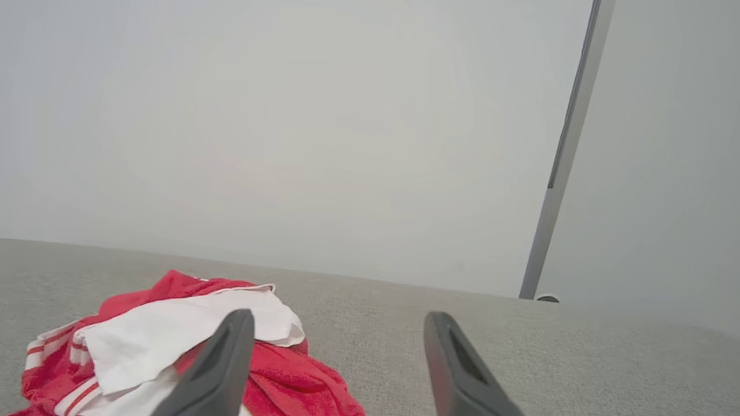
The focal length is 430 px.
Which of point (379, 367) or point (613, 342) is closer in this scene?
point (379, 367)

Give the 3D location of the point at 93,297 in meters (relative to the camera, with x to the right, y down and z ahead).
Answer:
(-0.271, 0.087, 0.392)

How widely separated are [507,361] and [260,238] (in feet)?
1.501

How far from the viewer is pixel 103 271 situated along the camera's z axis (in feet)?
1.476

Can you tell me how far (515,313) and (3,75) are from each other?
32.63 inches

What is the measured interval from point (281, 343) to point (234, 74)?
488 millimetres

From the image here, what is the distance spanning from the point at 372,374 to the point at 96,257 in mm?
374

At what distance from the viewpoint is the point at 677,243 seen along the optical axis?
0.655 metres

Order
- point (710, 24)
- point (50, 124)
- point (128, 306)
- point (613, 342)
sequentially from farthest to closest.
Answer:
point (50, 124) → point (710, 24) → point (613, 342) → point (128, 306)

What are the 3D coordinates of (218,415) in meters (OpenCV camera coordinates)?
(-0.029, 0.040, 0.077)

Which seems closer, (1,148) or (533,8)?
(533,8)

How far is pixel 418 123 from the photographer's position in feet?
2.060

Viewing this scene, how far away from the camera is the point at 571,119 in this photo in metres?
0.614

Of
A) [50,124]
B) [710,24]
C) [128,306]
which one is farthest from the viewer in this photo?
[50,124]

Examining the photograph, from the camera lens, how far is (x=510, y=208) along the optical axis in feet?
2.153

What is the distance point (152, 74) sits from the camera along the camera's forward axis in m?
0.631

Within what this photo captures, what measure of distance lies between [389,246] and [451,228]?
10.0cm

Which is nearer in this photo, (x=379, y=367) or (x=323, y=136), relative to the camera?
(x=379, y=367)

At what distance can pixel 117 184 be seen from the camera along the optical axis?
2.246ft

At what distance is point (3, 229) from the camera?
0.721m

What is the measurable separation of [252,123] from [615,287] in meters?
0.612

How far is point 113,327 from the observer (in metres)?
0.248

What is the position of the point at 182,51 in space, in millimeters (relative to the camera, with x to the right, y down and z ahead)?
(-271, -227, 619)
